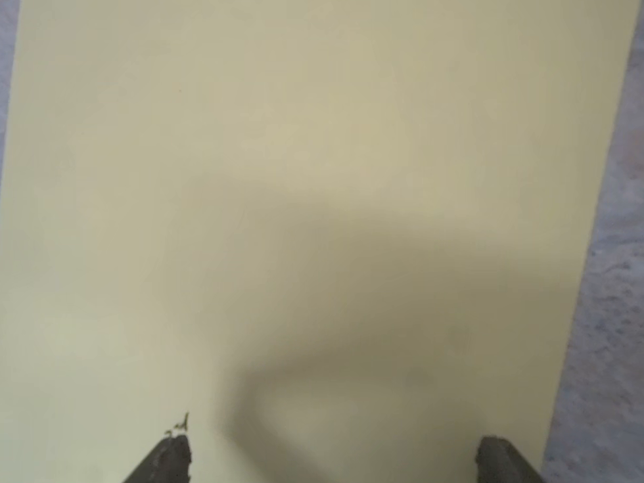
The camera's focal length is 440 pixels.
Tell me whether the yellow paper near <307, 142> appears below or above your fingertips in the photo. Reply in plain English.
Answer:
In the photo, the yellow paper near <307, 142> is above the fingertips.
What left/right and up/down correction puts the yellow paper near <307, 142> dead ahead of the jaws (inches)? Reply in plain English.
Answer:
To point right at the yellow paper near <307, 142>, I need to shift 0.2 in to the left and 2.1 in up.
